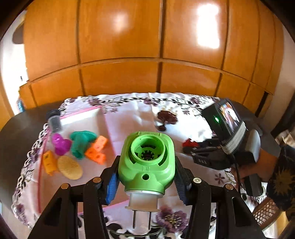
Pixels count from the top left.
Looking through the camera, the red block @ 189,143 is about 26.4 cm away.
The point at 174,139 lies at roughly 29.9 cm from the camera.
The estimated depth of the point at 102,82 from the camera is 48.8 cm.
